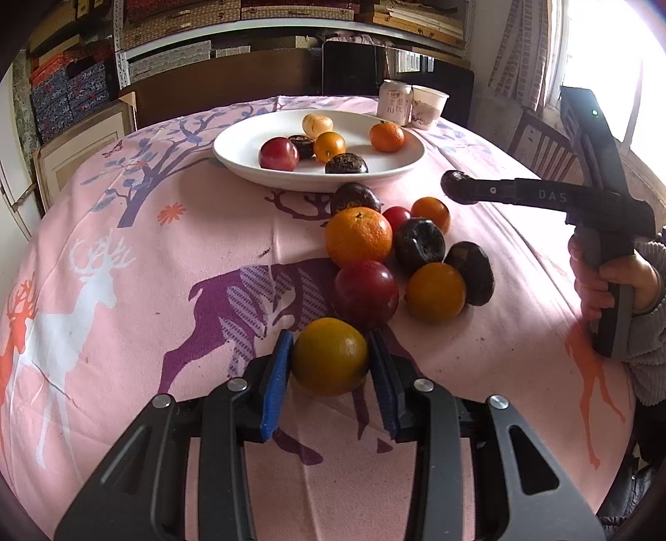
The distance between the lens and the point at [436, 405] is 63 mm.
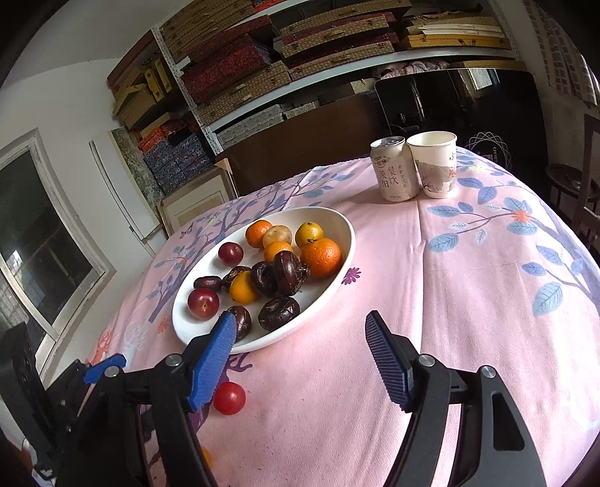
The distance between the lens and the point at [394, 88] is 749 mm.
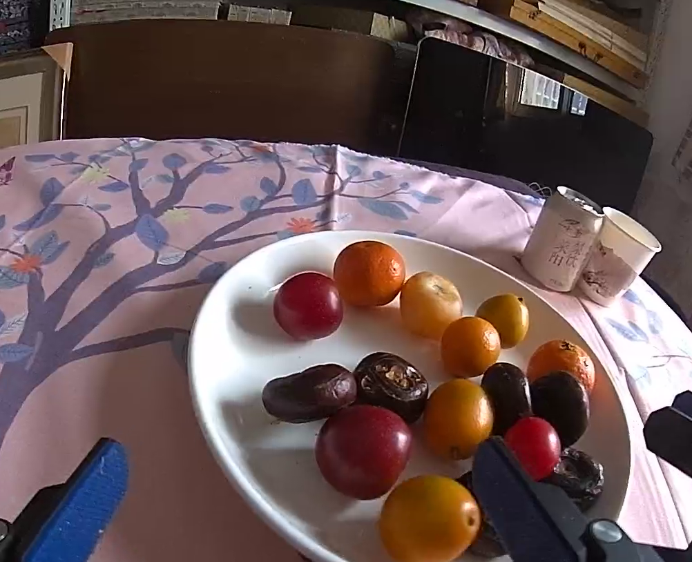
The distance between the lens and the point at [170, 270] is 281 mm.
